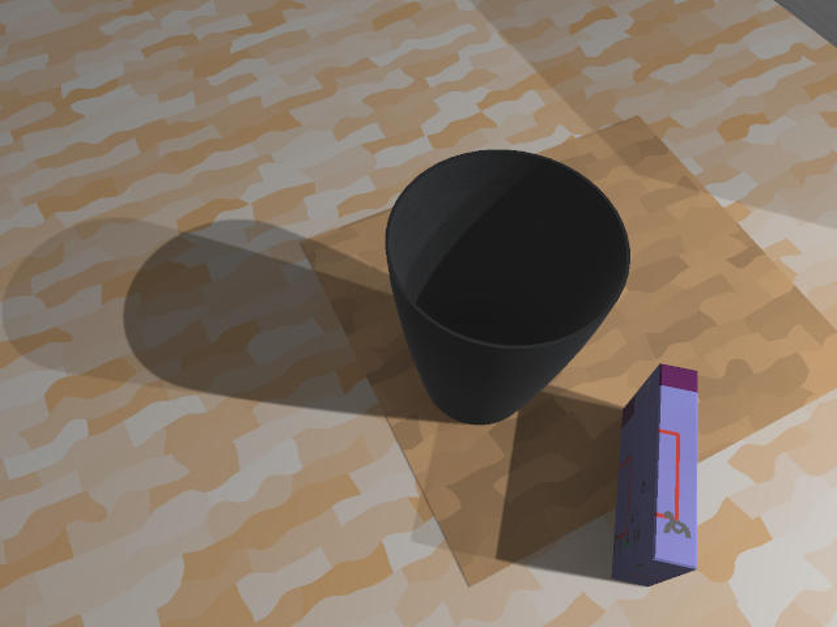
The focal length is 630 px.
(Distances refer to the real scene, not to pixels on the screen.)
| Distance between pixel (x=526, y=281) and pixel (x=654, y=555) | 14 cm |
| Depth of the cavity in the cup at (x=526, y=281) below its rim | 12 cm |
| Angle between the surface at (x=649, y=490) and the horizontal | 89° |
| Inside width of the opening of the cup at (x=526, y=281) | 9 cm |
